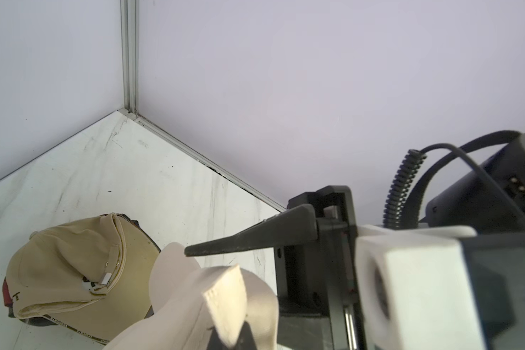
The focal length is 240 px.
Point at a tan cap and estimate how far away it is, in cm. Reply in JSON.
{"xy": [77, 278], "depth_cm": 41.4}
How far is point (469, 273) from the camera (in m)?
0.063
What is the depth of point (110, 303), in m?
0.393
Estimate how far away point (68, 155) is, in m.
0.596
